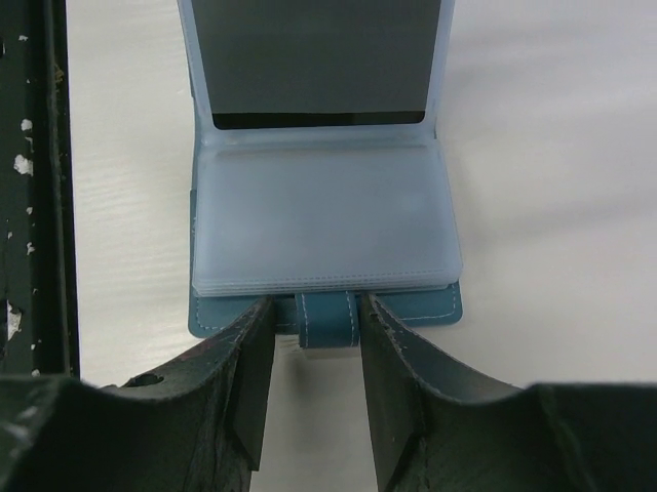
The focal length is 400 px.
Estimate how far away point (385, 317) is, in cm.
11.9
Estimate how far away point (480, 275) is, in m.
0.16
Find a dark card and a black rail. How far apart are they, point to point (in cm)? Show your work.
Dark card: pixel (319, 56), depth ≈ 14.8 cm
Black rail: pixel (31, 185), depth ≈ 16.2 cm
Offset across the image ≈ 12.6 cm
Depth offset = 16.2 − 14.8 = 1.4 cm
Straight-line distance = √(offset across the image² + depth offset²) = √(12.6² + 1.4²) = 12.7 cm
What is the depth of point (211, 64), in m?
0.14
